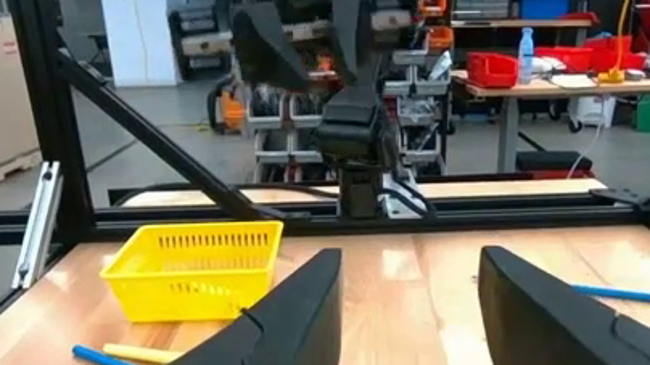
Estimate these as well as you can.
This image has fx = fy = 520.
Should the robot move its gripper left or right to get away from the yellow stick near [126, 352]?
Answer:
Right.
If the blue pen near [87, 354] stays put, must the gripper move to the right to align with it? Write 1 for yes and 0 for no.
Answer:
0
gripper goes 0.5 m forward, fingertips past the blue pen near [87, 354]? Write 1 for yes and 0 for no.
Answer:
1
